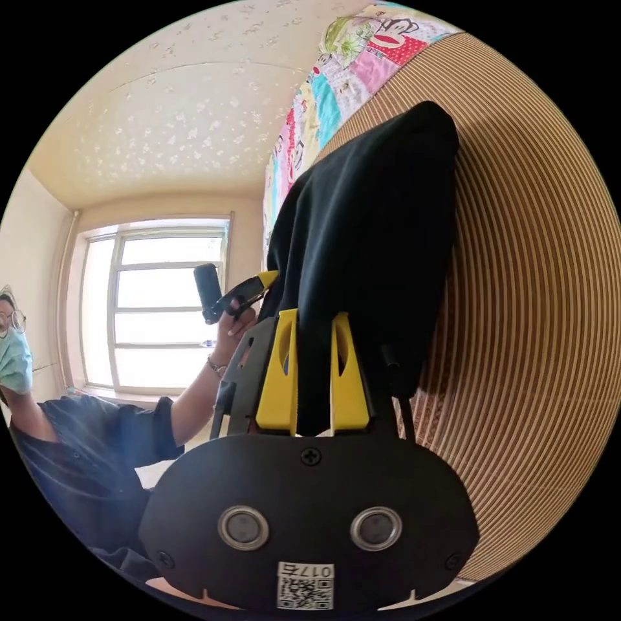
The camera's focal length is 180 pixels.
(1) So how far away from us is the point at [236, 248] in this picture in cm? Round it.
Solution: 147 cm.
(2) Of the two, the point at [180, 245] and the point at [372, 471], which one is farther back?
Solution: The point at [180, 245].
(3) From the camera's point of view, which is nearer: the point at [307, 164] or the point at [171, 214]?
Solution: The point at [307, 164].
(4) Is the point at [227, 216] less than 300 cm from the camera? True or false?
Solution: True.
